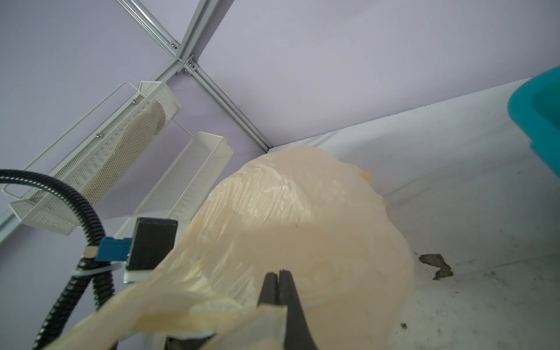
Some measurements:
[request] Can you tell how far the surface at column 374, row 111 is from the camera in centimetres? Round it. Answer in a sentence.
[reply] From the viewpoint of this photo, the surface at column 374, row 111 is 45 centimetres away.
[request] What's the distance to the surface at column 395, row 145 from the camera position in centimetres? Round it. Answer in a sentence.
[reply] Relative to the camera, the surface at column 395, row 145 sits at a depth of 36 centimetres.
[request] Is the surface at column 124, row 32 or the surface at column 414, row 50 the nearer one? Answer in a sentence.
[reply] Depth-wise, of the surface at column 124, row 32 and the surface at column 414, row 50, the nearer is the surface at column 414, row 50.
[request] What distance separates the surface at column 475, row 34 from the camera in centimetres? Round it. Answer in a sentence.
[reply] From the look of it, the surface at column 475, row 34 is 28 centimetres from the camera.
[request] Looking at this photo, what's the depth of the surface at column 188, row 49 in centimetres? Round it. Answer in a sentence.
[reply] From the lens, the surface at column 188, row 49 is about 54 centimetres away.
